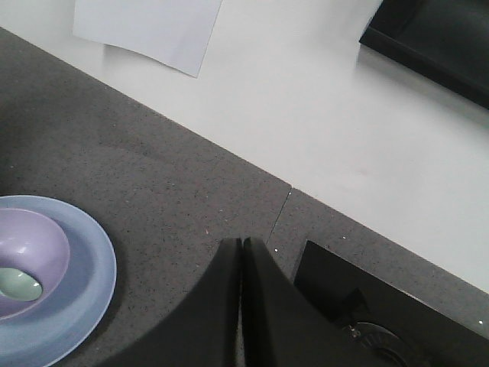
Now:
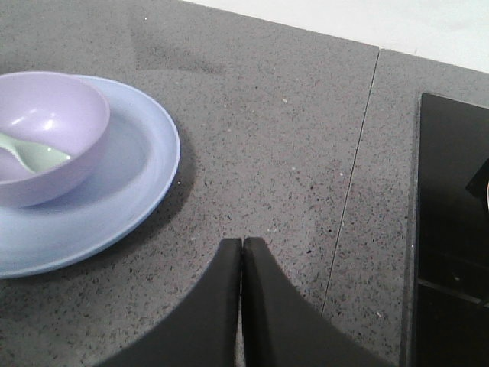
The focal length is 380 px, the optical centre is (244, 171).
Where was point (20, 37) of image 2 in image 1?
out of view
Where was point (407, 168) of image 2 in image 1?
hidden
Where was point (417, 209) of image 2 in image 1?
hidden
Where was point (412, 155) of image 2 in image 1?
hidden
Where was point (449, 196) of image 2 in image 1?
hidden
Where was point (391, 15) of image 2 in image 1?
[302, 168]
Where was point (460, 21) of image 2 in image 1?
[347, 187]
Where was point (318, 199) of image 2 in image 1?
hidden
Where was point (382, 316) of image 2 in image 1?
out of view
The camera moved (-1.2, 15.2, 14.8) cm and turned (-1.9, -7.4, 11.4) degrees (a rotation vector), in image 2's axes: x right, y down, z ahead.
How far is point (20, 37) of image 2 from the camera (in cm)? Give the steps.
Match in image 1: out of view, so can't triangulate
Depth by eye ~ 47.3 cm
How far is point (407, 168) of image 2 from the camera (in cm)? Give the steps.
Match in image 1: hidden, so can't triangulate
Depth by eye ~ 36.2 cm
